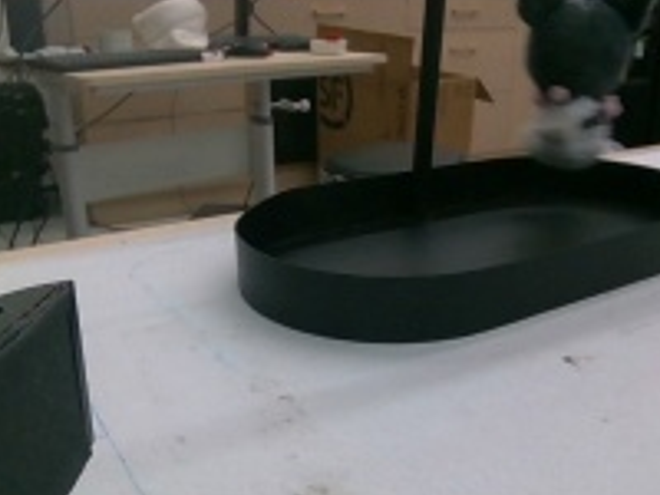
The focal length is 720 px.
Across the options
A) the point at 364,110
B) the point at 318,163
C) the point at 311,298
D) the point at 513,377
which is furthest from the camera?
the point at 318,163

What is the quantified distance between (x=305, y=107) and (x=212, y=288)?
2185 mm

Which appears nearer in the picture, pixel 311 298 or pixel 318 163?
pixel 311 298

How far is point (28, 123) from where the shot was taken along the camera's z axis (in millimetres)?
2476

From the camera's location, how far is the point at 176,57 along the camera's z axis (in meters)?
1.560

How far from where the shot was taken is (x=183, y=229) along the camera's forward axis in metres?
0.452

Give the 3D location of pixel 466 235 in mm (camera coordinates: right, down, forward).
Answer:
(83, -7, 433)

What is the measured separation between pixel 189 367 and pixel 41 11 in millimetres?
1612

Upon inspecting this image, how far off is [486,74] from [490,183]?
2.748 m

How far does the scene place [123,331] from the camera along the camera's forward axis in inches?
12.44

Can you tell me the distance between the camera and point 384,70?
2.278 metres

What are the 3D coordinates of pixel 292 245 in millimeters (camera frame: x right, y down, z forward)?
(-21, -1, 411)

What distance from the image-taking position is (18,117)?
8.072 ft

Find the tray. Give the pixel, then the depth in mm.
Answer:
(450, 292), 295 mm

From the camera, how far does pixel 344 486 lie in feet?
0.694

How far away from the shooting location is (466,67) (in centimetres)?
302.2

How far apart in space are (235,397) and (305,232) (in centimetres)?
17.5

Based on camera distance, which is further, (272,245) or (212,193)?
(212,193)

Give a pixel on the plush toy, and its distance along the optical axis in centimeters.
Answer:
(575,34), 42.2 centimeters
